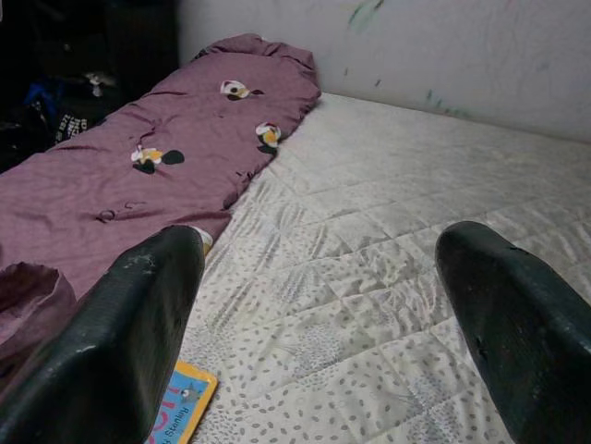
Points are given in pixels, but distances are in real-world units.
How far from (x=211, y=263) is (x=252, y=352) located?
0.18m

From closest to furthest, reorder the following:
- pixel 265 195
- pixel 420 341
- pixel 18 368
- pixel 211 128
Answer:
pixel 18 368 < pixel 420 341 < pixel 265 195 < pixel 211 128

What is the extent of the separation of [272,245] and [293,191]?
0.19 m

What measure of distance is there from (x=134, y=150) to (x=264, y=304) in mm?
535

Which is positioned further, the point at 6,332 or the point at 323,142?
the point at 323,142

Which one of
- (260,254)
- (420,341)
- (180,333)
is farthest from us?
(260,254)

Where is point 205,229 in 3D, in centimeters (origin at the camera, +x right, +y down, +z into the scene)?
(-16.4, 1.1, 66.0)

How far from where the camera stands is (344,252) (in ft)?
2.22

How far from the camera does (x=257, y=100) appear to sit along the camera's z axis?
1.14 metres

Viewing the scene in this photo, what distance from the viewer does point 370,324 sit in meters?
0.55

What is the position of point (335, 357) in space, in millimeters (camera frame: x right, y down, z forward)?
(50, 180, 501)

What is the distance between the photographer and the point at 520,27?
113.3 cm

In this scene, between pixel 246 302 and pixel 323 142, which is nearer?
pixel 246 302

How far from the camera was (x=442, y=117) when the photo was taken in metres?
1.28

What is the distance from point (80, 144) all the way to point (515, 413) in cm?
99.4

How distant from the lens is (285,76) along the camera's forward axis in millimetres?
1229

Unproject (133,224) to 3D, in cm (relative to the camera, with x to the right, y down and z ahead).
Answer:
(-28.7, 0.1, 64.9)

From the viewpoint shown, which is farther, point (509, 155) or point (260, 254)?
point (509, 155)

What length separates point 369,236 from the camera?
0.72 meters

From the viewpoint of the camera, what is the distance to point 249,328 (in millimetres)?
526

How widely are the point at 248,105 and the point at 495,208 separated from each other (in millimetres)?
718

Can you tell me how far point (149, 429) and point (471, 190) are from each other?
3.112ft

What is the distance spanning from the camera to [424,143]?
43.10 inches
